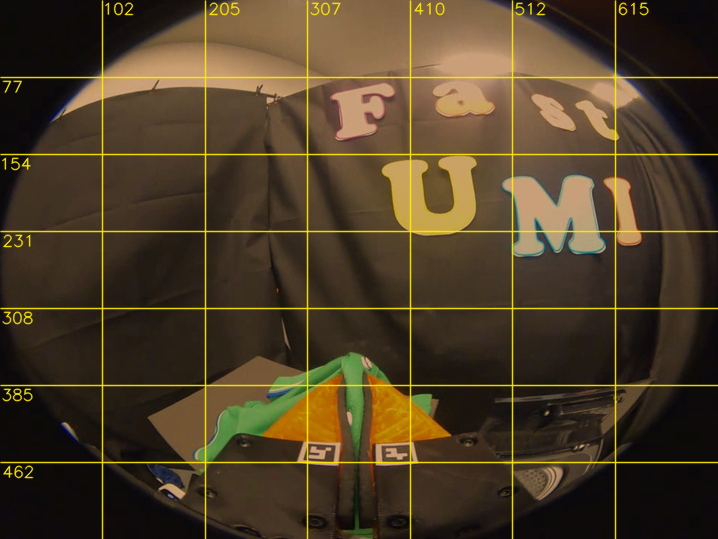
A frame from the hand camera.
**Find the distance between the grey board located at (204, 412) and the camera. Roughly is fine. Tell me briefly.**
Maybe 27 cm.

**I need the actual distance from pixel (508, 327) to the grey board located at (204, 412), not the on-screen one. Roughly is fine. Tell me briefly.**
It's about 89 cm.

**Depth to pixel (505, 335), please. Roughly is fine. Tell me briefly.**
Pixel (505, 335) sits about 72 cm away.

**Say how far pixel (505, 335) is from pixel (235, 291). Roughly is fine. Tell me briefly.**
I get 100 cm.

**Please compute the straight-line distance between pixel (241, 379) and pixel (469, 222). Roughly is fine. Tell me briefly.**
Roughly 82 cm.

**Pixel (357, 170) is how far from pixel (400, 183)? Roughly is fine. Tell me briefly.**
Straight line: 18 cm.

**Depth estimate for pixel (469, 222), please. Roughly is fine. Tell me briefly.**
76 cm or so.

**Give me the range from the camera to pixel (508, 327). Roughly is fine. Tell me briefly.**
Estimated at 72 cm.

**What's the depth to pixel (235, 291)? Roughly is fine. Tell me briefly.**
It's roughly 84 cm from the lens.

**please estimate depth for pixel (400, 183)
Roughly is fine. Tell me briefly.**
That's 83 cm.

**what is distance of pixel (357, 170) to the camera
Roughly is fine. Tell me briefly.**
Around 86 cm.

